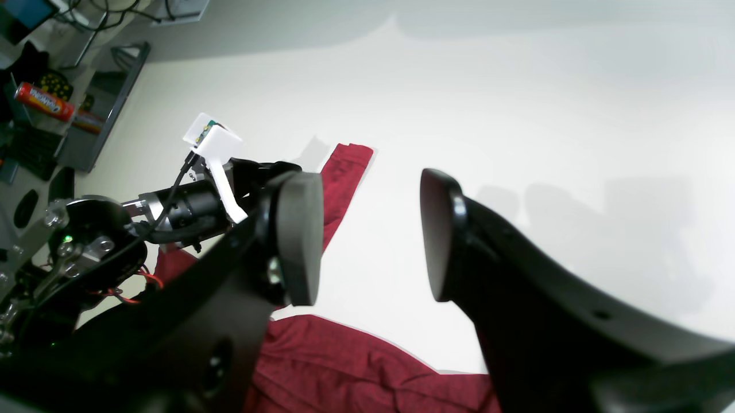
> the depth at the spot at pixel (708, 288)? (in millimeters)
Around 227 millimeters.
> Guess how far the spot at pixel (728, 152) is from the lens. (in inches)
Around 10.0 inches.
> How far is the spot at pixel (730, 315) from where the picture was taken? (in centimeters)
Around 21.8 centimeters.
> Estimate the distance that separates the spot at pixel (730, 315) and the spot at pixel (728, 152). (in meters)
Around 0.133 meters.
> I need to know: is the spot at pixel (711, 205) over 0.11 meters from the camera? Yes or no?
Yes.
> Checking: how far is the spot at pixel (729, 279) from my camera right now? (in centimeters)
Around 22.5 centimeters.
